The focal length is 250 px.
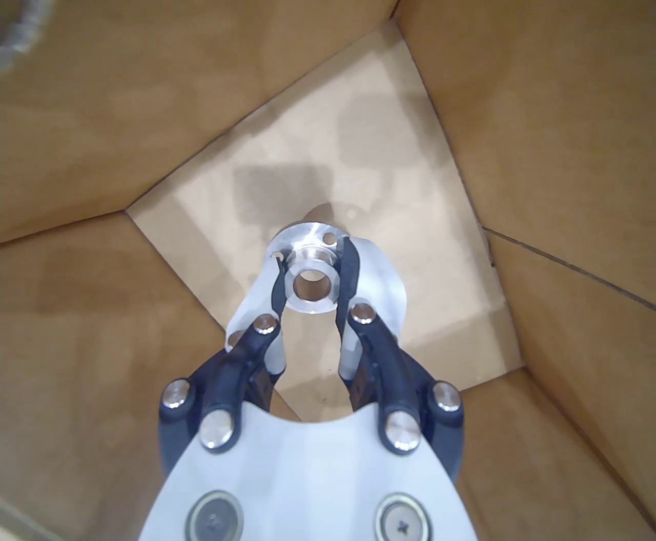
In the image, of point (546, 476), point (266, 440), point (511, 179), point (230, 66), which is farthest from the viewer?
point (546, 476)

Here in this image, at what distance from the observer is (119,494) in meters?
0.099

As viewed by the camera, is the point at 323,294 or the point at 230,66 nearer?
the point at 230,66

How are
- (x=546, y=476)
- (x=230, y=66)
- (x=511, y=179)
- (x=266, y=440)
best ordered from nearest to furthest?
(x=266, y=440) → (x=230, y=66) → (x=511, y=179) → (x=546, y=476)

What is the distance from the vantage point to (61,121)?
0.208ft

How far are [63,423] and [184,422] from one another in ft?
0.280

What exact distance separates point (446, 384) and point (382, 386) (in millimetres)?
20

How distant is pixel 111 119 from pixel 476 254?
212 mm

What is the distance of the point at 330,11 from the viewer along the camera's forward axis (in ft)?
0.287

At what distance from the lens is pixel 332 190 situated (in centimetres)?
16.2

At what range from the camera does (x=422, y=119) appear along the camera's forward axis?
0.143 m

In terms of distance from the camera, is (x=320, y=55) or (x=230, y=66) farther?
(x=320, y=55)

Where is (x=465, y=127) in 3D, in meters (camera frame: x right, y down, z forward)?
(0.077, -0.069, 0.121)

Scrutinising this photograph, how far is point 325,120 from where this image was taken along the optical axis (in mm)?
147

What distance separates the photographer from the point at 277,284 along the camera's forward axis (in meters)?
0.109

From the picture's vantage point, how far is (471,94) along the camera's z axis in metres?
0.102

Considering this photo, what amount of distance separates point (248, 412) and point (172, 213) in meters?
0.161

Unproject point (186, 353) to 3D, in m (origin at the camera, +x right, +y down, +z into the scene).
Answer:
(-0.091, 0.066, 0.171)

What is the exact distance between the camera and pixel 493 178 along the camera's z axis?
12.3cm

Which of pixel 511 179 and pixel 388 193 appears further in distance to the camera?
pixel 388 193

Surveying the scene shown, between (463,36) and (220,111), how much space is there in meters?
0.112

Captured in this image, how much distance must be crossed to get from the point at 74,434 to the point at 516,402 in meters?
0.293

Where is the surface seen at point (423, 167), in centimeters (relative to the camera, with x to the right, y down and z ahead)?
(6.8, -5.9, 15.3)
